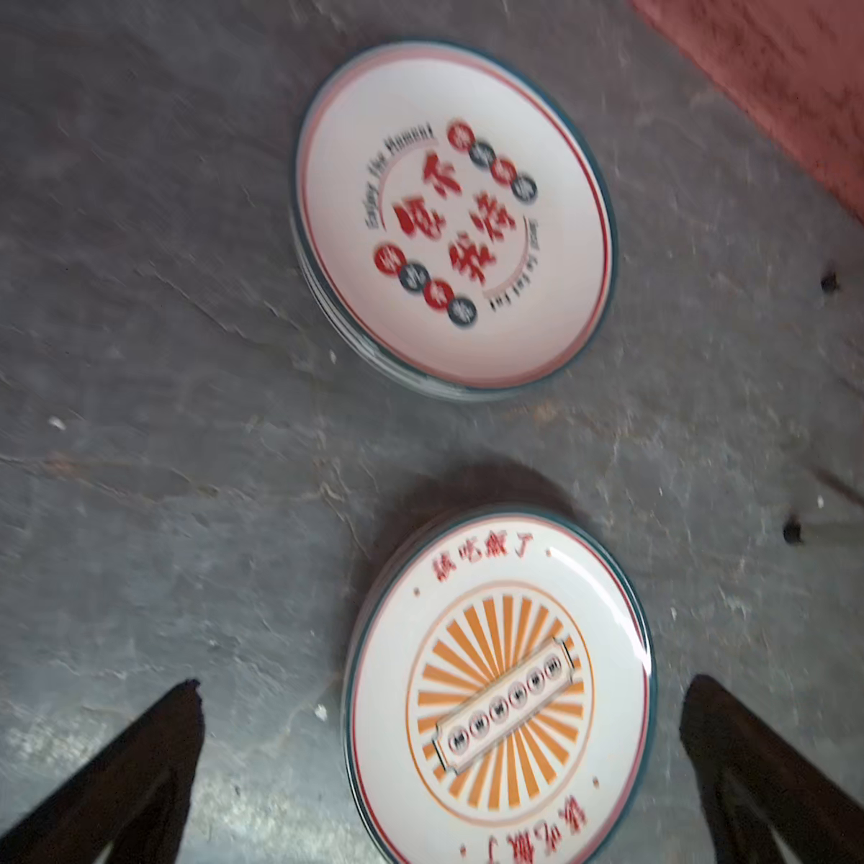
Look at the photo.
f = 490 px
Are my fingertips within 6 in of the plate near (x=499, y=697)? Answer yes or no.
No.
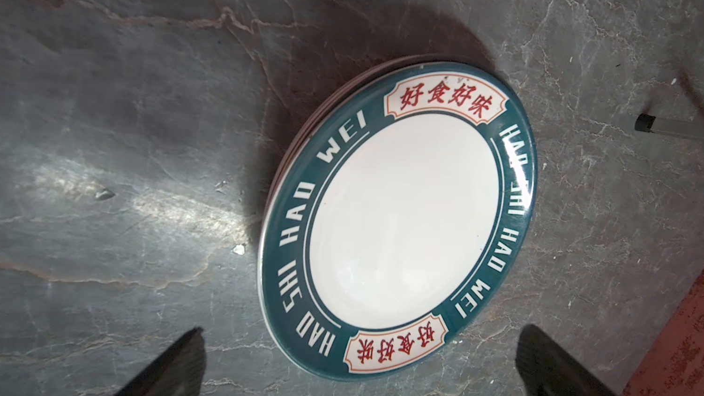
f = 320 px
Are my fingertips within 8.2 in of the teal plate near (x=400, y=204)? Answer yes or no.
Yes.
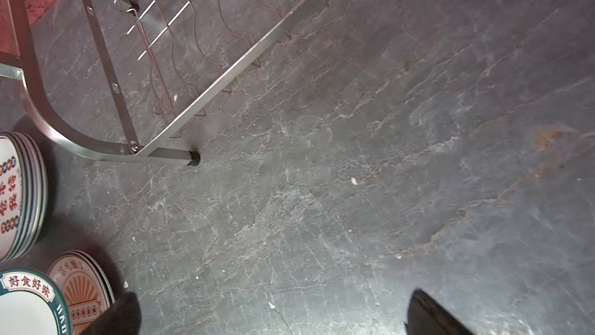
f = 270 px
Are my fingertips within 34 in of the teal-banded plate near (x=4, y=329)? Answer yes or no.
Yes.
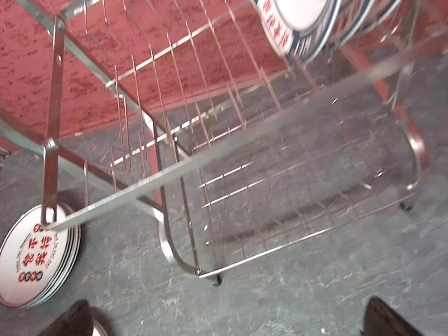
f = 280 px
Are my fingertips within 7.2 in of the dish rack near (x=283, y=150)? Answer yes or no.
No.
